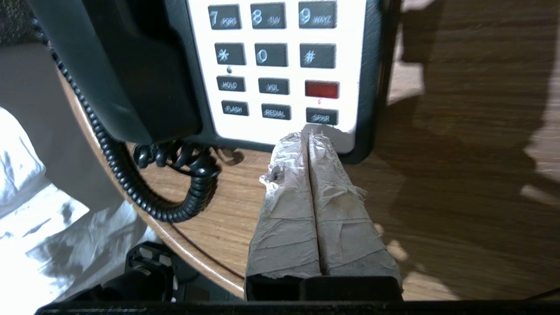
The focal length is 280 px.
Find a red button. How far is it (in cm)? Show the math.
Pixel: (320, 89)
Edges: (305, 88), (338, 90)
Span in the image = √((338 − 305)² + (90 − 88)²) = 33 px
True span ≈ 1.4 cm
Distance from the camera = focal length × true span ÷ span in the image = 280 × 1.4 ÷ 33 = 11.9 cm
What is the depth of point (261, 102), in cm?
13.7
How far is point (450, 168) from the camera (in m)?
0.148
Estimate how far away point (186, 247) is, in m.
0.260
